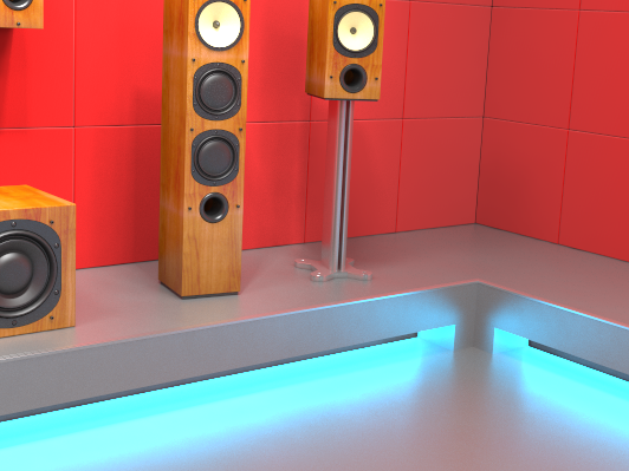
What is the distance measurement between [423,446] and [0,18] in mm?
1757

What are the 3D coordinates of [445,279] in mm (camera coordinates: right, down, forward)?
(476, 159, 3807)

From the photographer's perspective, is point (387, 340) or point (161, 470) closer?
point (161, 470)

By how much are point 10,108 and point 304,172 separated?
1237mm

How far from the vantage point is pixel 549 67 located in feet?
14.6

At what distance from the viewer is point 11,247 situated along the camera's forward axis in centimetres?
290

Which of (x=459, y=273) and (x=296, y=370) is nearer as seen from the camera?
(x=296, y=370)

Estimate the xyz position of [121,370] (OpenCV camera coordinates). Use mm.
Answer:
(-539, 376, 2967)

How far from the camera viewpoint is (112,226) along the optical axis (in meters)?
3.75

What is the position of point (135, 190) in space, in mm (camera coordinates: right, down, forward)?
(-639, -161, 3777)

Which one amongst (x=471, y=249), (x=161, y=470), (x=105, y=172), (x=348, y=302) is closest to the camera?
(x=161, y=470)

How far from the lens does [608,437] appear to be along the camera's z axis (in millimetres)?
3051

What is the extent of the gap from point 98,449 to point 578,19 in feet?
8.76

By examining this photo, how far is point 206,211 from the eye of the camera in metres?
3.44

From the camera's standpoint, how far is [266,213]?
415cm

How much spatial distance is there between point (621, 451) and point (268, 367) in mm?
1187

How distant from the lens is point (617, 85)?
4180 mm

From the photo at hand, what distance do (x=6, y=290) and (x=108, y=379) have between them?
0.37m

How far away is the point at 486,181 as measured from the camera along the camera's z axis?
4807 mm

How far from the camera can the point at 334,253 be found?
3745 millimetres

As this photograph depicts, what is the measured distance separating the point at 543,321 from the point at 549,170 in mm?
1128

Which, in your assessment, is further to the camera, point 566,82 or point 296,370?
point 566,82

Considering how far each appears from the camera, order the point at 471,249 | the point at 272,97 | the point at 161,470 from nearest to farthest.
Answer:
1. the point at 161,470
2. the point at 272,97
3. the point at 471,249
